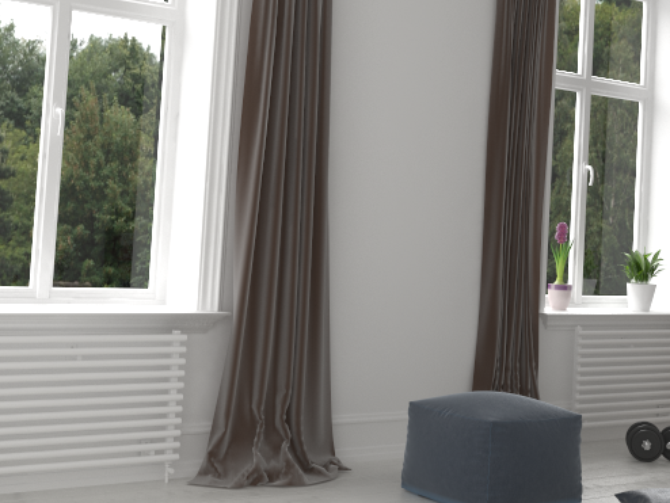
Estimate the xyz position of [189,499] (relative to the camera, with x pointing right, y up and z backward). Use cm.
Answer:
(-55, -94, -468)

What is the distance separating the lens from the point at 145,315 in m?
4.85

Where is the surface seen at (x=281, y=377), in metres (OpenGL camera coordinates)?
(-0.22, -0.53, -5.15)

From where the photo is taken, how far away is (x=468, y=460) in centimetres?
464

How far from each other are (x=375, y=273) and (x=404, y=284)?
0.19 m

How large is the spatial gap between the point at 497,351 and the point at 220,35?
82.0 inches

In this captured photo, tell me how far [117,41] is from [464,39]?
1.72 m

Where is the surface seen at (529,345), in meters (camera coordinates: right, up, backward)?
(0.97, -0.47, -6.04)

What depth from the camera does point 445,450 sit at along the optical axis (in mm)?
4708

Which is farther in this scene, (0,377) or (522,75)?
(522,75)

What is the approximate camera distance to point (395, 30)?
5.60 meters

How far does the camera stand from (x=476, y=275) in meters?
5.96

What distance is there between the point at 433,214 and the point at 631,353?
5.31ft

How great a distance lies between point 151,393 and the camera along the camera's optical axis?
498cm

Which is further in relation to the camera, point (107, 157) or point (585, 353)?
point (585, 353)

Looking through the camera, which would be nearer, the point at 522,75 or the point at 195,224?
the point at 195,224

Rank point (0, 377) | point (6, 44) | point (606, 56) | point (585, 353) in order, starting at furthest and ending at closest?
point (606, 56) → point (585, 353) → point (6, 44) → point (0, 377)

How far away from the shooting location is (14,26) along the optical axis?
492 centimetres

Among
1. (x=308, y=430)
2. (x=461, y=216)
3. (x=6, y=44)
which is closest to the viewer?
(x=6, y=44)

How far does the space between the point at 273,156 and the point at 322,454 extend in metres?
1.32

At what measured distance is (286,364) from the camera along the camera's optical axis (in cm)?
513

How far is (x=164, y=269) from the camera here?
5339 millimetres

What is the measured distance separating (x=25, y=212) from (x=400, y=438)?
2028 millimetres
